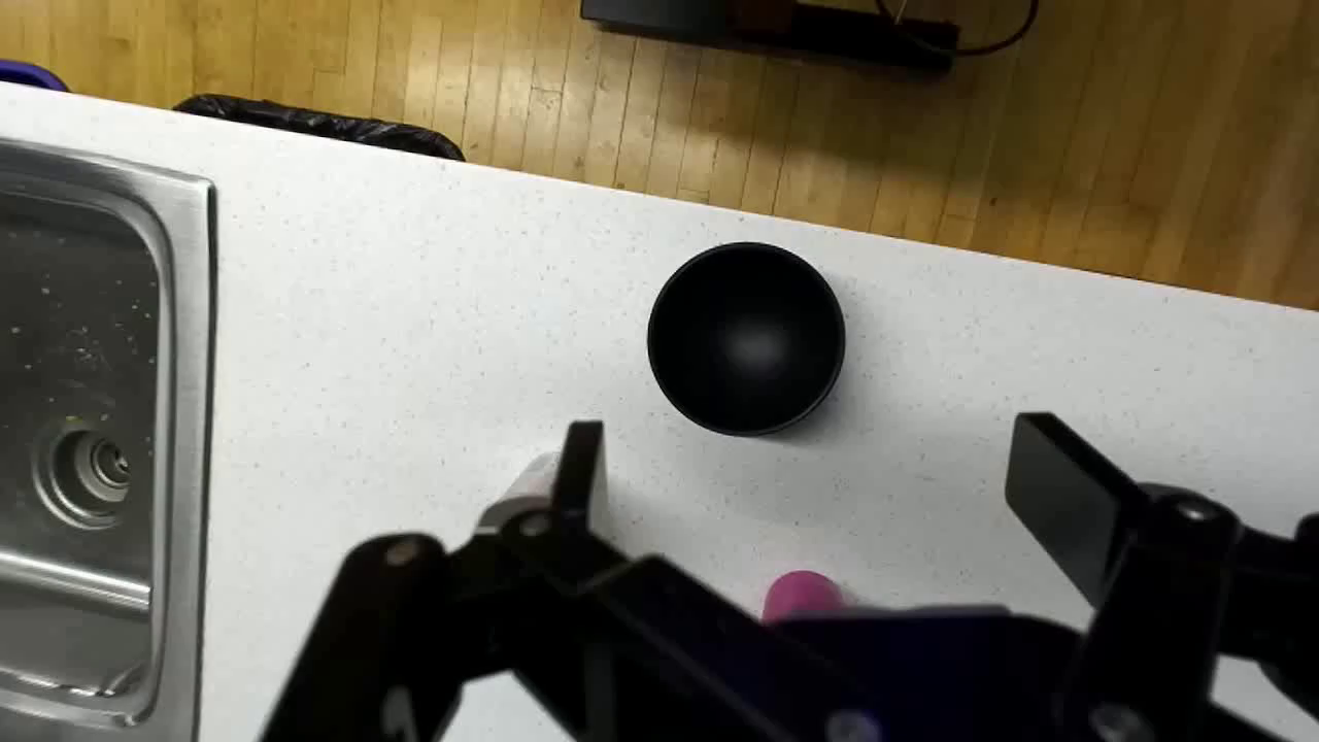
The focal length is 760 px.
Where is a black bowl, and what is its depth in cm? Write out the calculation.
Position in the image: (744, 338)
Endpoints: (658, 383), (834, 295)
Apparent size = sqrt((834 - 658)**2 + (383 - 295)**2) = 197 px
True size ~ 12.4 cm
Depth = focal length * true size / apparent size = 760 * 12.4 / 197 = 47.8 cm
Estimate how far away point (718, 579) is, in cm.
56.7
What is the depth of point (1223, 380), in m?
0.503
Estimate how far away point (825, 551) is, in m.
0.554
